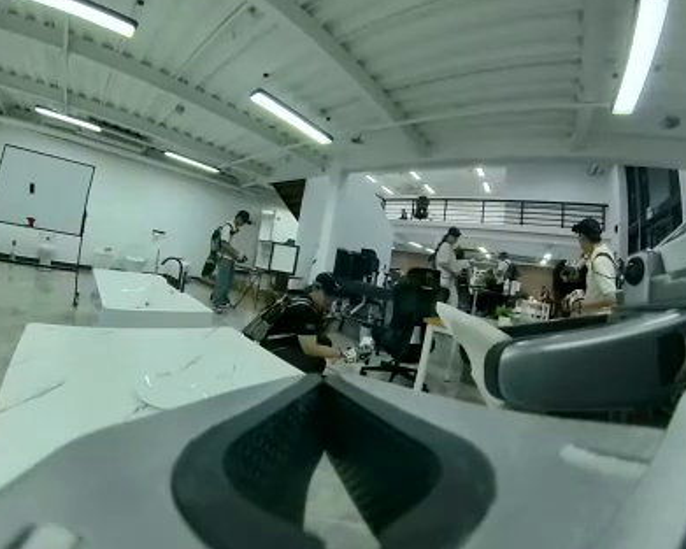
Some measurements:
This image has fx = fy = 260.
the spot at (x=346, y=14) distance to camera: 141cm
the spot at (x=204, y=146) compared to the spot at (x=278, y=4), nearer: The spot at (x=278, y=4)
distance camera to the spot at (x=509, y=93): 197cm
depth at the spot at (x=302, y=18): 137cm
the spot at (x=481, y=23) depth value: 129cm
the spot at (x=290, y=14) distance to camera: 129cm
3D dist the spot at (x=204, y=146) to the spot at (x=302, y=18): 370cm
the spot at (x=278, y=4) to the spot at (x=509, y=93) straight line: 218cm
